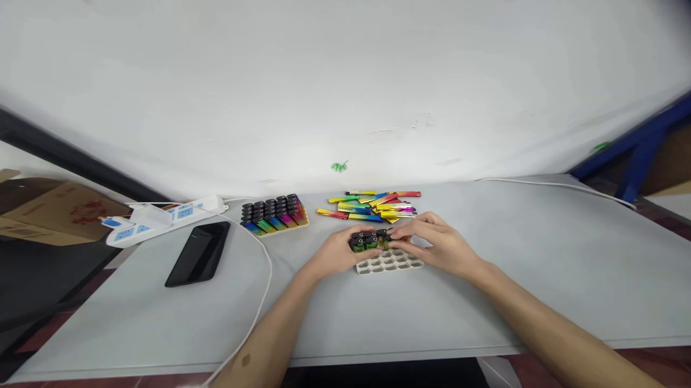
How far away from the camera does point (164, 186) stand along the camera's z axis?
19.41 inches

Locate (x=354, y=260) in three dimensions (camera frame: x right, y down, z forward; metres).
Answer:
(0.008, 0.138, 0.269)

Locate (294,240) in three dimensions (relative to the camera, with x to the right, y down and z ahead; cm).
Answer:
(-11.7, 13.3, 37.1)

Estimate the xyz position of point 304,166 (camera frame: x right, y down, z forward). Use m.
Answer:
(-0.119, -0.100, 0.464)

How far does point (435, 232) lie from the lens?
0.229m

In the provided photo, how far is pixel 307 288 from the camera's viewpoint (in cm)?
25.1

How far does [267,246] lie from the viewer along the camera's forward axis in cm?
36.8

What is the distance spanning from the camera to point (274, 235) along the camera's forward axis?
0.380 metres

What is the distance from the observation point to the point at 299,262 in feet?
1.108

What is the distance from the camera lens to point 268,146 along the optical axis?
1.502 feet

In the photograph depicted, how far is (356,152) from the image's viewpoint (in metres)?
0.431

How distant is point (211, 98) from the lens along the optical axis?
427 mm

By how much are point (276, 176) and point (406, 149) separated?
14.07 inches
